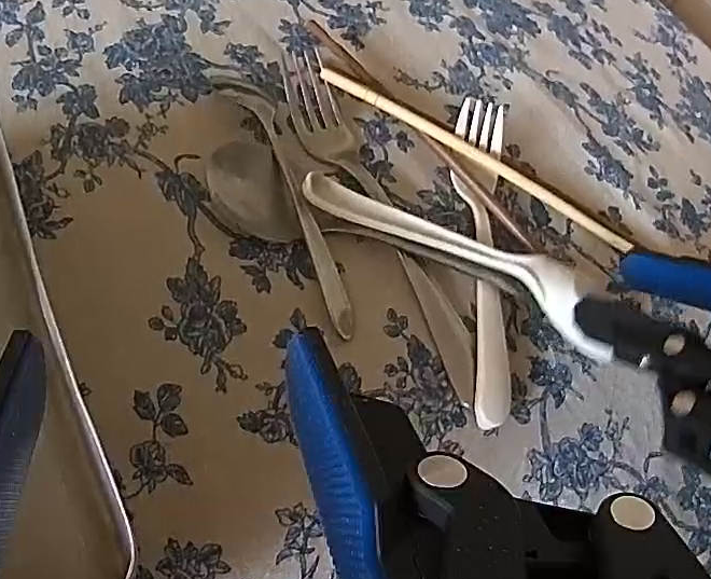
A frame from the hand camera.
how far is the surface at (x=495, y=393) from the surface at (x=379, y=314) in real life
(in centimetres) Return JSON.

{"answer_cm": 5.3}

what is distance of the surface at (x=49, y=222) to the camera
(in centimetres) Return JSON.

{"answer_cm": 23.0}

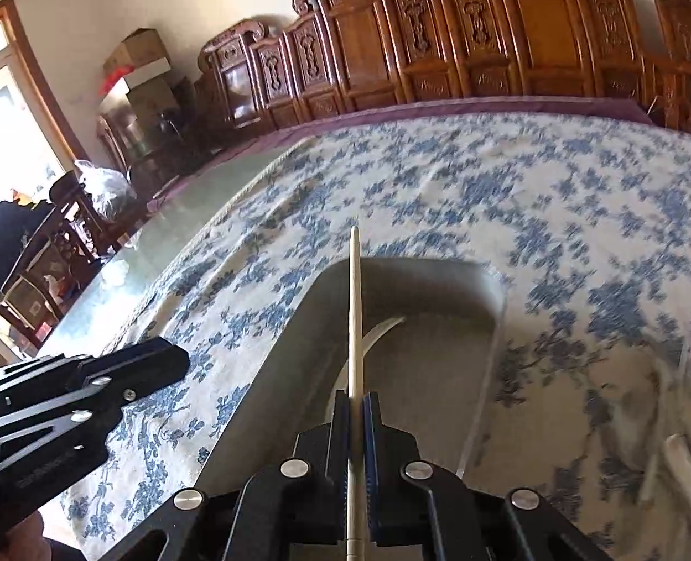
how far is the surface at (x=344, y=68) from the surface at (x=458, y=311) in real life
(in centimetres) Return JSON.

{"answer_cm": 134.7}

what is distance of the surface at (x=344, y=68) to the camera
(in centimetres) Return JSON.

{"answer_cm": 121.4}

